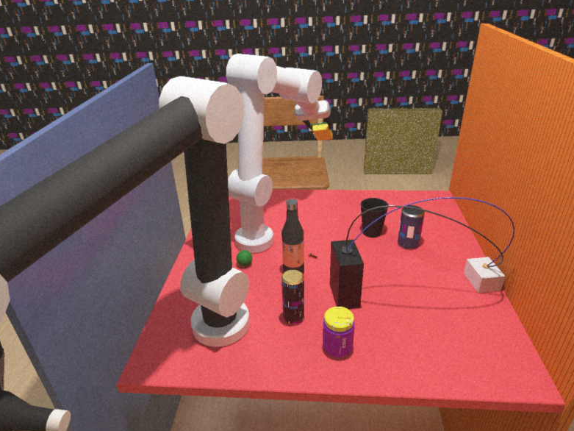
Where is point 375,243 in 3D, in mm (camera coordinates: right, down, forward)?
(274, 88, 1306)

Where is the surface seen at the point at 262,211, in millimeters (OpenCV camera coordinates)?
(-72, -12, 1258)

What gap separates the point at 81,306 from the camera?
1014 millimetres

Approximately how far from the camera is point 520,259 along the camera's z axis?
1020 mm

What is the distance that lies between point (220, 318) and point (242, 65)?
624 mm

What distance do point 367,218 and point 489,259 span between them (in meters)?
0.356

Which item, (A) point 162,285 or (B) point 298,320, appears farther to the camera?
(A) point 162,285

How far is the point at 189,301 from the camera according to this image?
3.640 ft

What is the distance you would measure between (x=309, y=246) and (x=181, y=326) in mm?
461

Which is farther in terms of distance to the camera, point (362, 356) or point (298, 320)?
point (298, 320)

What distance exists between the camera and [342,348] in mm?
922

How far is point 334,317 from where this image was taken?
0.917 metres

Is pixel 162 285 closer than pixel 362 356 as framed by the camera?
No

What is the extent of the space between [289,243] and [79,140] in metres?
0.572

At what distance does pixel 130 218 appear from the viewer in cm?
126.8

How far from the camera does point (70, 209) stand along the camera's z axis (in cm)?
55.7

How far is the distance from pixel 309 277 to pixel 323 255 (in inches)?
4.37

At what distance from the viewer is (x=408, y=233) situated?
48.98 inches

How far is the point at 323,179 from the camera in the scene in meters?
2.431

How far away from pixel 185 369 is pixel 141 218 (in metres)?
0.587

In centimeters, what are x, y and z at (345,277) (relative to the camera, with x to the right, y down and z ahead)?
(14.0, 14.9, 101.1)
